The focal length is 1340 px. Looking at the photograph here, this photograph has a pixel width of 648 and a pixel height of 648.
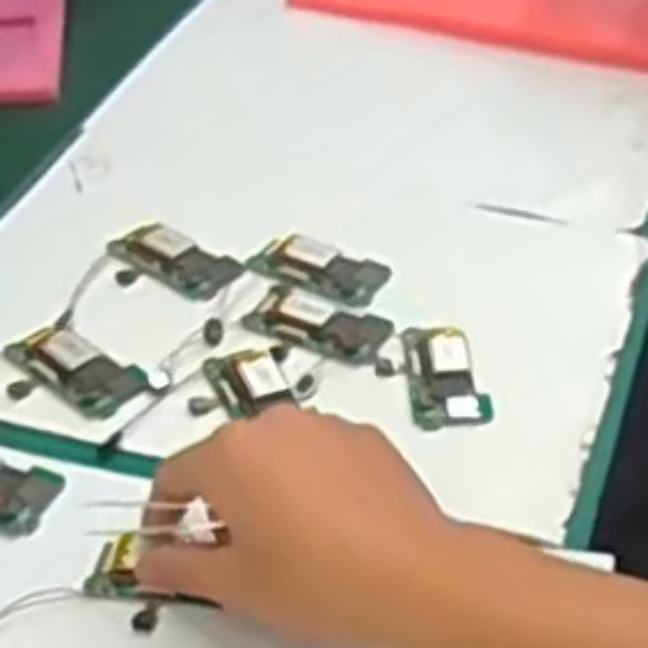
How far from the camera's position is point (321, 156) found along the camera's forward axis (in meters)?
0.813

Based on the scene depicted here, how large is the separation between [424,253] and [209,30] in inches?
11.07

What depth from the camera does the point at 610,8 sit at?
963 mm

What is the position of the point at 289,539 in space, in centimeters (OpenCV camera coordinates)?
(-1.3, 8.1, 50.3)

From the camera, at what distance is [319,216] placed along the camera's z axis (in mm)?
763

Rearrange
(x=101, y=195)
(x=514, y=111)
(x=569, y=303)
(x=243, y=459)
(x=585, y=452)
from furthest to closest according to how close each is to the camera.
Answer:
(x=514, y=111) → (x=101, y=195) → (x=569, y=303) → (x=585, y=452) → (x=243, y=459)

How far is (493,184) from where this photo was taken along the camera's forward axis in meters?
0.799

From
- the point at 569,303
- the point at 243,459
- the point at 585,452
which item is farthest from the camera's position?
the point at 569,303

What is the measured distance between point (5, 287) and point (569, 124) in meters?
0.364

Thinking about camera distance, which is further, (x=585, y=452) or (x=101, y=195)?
(x=101, y=195)

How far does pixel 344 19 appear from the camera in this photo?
0.960 metres

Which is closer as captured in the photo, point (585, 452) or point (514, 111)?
point (585, 452)

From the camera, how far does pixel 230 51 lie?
91.4 cm

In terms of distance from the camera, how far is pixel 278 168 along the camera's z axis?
2.629 ft

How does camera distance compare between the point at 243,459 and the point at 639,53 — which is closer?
the point at 243,459

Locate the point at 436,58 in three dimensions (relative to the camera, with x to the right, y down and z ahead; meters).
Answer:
(0.077, -0.182, 0.919)

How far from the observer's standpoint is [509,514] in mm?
590

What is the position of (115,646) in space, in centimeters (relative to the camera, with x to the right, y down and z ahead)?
(-8.3, 12.9, 53.8)

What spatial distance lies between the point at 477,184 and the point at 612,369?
181mm

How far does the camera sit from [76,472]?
2.009ft

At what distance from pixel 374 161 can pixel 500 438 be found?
247 millimetres

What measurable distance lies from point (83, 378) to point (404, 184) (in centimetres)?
23.7

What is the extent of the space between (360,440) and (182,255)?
0.785 ft
